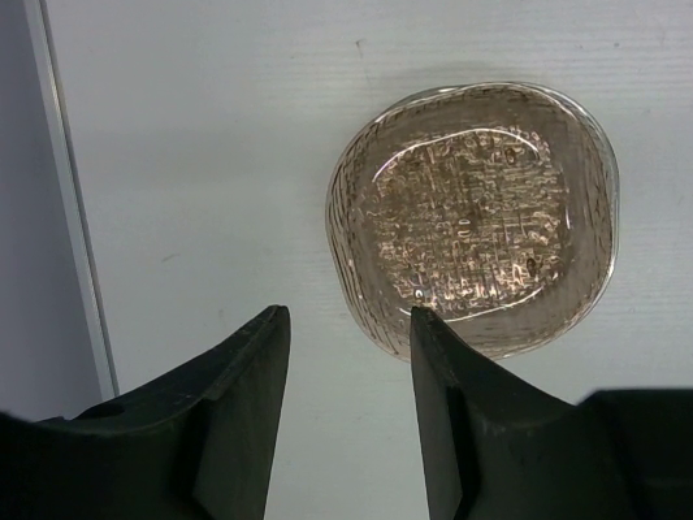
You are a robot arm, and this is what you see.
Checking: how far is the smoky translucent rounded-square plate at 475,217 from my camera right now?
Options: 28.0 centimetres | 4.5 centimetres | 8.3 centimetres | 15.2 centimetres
28.0 centimetres
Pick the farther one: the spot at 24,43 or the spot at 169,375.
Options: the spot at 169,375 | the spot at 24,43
the spot at 24,43
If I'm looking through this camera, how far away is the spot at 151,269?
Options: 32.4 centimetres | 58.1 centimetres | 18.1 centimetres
32.4 centimetres
